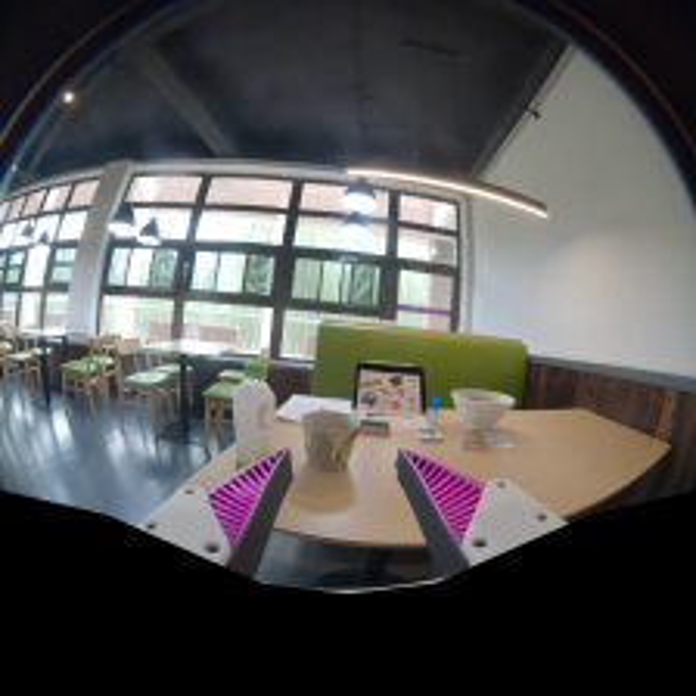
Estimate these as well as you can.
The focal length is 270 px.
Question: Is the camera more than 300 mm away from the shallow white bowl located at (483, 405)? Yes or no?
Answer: yes

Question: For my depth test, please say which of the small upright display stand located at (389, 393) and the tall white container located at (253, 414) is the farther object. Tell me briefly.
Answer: Looks like the small upright display stand.

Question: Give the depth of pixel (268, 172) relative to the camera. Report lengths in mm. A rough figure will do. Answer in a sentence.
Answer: Pixel (268, 172) sits about 3033 mm away.

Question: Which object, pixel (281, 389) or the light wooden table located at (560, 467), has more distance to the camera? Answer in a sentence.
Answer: Pixel (281, 389) is farther.

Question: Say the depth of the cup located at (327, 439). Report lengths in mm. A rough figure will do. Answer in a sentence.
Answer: It's roughly 438 mm from the lens.

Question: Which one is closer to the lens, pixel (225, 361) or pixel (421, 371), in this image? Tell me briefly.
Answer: Pixel (421, 371), it seems.

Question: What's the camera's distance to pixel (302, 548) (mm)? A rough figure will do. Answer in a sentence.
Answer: Pixel (302, 548) sits about 1069 mm away.

